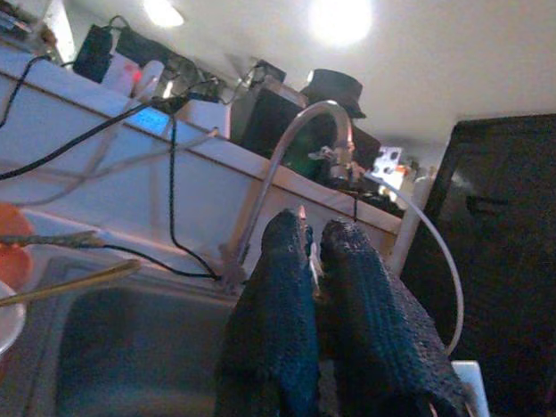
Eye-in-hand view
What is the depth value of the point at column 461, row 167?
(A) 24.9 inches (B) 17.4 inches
(A) 24.9 inches
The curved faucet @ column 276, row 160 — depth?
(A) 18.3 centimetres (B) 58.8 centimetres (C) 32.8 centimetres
(B) 58.8 centimetres
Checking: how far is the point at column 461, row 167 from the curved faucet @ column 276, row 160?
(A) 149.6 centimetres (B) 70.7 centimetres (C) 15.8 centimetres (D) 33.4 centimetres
(D) 33.4 centimetres
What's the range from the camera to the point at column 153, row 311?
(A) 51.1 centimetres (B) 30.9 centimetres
(A) 51.1 centimetres
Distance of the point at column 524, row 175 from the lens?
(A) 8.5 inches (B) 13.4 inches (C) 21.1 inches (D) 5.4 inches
(C) 21.1 inches
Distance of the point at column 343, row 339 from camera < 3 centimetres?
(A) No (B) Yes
(A) No
